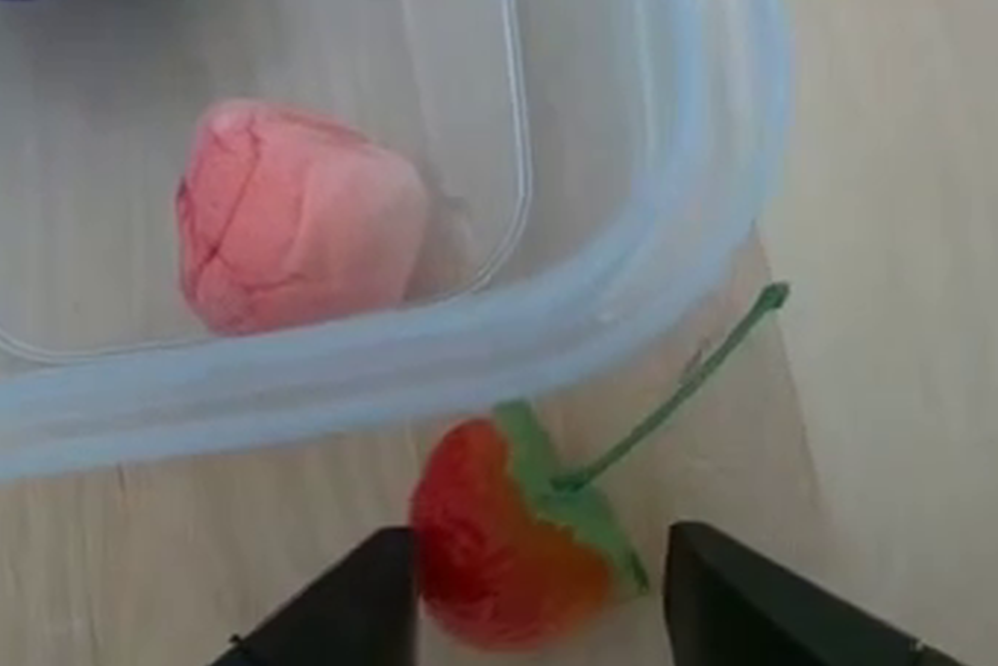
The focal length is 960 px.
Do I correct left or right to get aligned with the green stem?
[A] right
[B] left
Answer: [A]
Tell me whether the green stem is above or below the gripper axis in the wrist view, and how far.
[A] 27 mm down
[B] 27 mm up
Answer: [B]
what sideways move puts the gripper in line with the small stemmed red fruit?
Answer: 2 mm left
